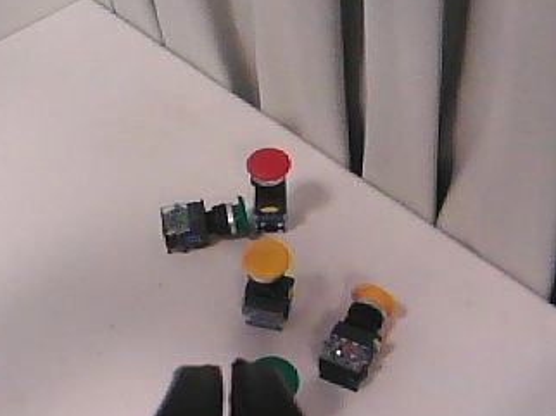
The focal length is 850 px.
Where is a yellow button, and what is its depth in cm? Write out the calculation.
Position in the image: (268, 258)
Endpoints: (251, 275), (282, 243)
Apparent size = sqrt((282 - 251)^2 + (275 - 243)^2) = 45 px
Real size ≈ 3.6 cm
Distance = focal length * real size / apparent size = 850 * 3.6 / 45 = 68.0 cm
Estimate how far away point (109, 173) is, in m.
0.855
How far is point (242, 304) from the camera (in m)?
0.705
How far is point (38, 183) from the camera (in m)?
0.854
